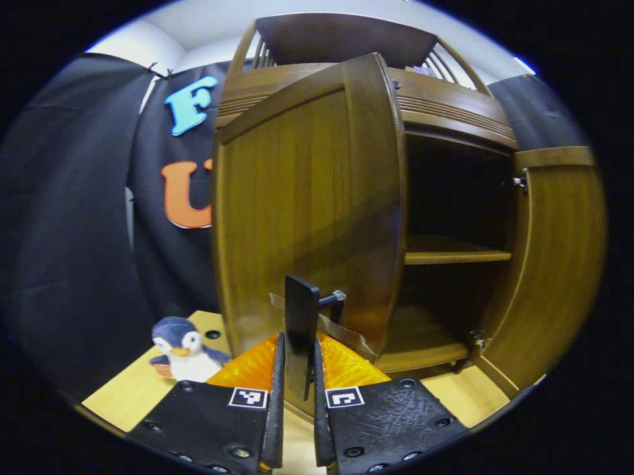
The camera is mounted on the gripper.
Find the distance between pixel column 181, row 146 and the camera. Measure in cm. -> Approximately 61.3 centimetres.
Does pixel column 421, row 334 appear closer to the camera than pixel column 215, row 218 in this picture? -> Nope
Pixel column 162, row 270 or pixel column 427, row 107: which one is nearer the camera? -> That's pixel column 427, row 107.
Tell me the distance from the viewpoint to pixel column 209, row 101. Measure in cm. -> Estimated at 59.4 centimetres.
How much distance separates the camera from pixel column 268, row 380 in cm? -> Depth: 7.6 centimetres.
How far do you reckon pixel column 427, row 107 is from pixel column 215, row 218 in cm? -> 37.5 centimetres or so.
